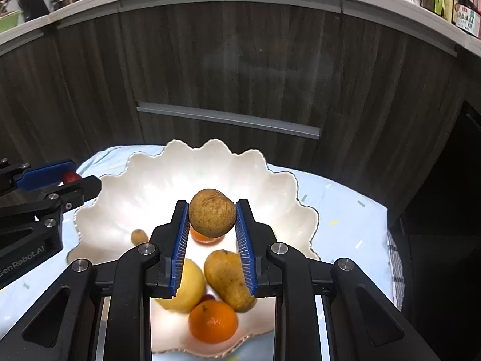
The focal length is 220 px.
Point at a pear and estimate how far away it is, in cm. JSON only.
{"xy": [226, 275], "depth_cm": 20.3}
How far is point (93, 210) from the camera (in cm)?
25.5
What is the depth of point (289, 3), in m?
0.394
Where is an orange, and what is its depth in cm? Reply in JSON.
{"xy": [214, 321], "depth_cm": 15.5}
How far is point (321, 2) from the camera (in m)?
0.364
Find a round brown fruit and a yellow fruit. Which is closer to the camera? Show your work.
Round brown fruit: at (213, 212), depth ~ 10.6 cm
Yellow fruit: at (188, 288), depth ~ 18.4 cm
Depths: 10.6 < 18.4
Answer: round brown fruit
